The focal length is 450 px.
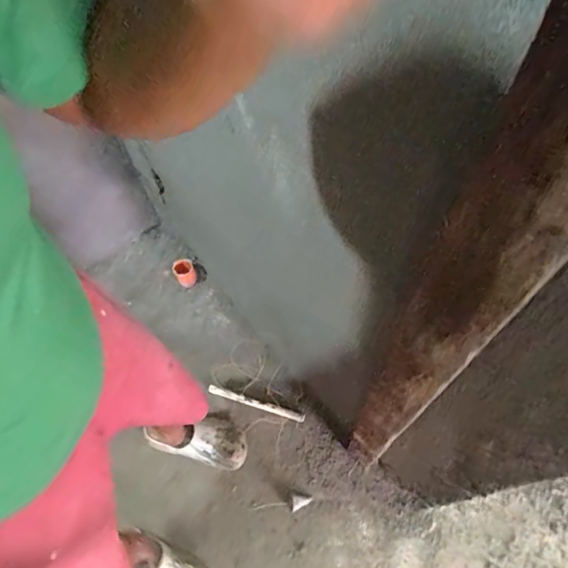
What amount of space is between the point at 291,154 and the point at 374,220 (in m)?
0.13

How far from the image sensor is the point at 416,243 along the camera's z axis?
18.80 inches

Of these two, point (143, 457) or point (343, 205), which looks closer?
point (343, 205)

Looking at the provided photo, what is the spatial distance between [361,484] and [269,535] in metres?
0.27

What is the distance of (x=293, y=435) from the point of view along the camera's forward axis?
127.8 cm

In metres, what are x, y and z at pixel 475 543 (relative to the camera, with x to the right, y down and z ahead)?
(0.482, 0.655, 1.135)

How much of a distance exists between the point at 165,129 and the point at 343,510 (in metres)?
1.15

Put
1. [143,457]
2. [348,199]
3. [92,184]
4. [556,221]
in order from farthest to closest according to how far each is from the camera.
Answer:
[92,184], [143,457], [348,199], [556,221]

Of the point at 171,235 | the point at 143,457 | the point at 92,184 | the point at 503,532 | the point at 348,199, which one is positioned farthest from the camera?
the point at 171,235

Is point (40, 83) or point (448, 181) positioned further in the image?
point (448, 181)

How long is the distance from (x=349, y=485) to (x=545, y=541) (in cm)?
50.0

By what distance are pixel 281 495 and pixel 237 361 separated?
1.325ft

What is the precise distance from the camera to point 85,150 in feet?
4.66

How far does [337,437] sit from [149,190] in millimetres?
950

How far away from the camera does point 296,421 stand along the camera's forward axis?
4.218 ft

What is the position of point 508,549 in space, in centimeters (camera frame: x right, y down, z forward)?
(56.2, 66.5, 112.8)

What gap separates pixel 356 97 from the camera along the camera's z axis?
386mm

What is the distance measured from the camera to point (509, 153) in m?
0.32

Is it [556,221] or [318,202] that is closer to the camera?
[556,221]

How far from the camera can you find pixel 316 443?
49.78 inches

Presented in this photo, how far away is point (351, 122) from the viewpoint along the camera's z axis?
413 millimetres

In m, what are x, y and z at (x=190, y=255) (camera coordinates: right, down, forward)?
(-0.327, -0.100, 1.579)

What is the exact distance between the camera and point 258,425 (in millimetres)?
1290
